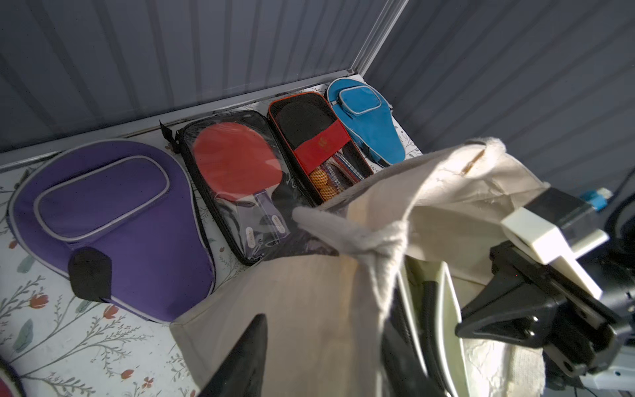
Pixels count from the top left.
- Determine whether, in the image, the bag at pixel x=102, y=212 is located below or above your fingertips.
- above
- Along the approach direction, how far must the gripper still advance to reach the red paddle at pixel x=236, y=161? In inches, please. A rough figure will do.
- 13 inches
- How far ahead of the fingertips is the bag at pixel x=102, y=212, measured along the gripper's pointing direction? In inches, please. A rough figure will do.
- 8 inches
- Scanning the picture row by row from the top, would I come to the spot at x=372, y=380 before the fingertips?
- no
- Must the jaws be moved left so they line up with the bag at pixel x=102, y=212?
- yes
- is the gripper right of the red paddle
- yes
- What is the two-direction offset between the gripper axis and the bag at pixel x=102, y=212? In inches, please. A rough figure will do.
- left 12 inches; down 3 inches
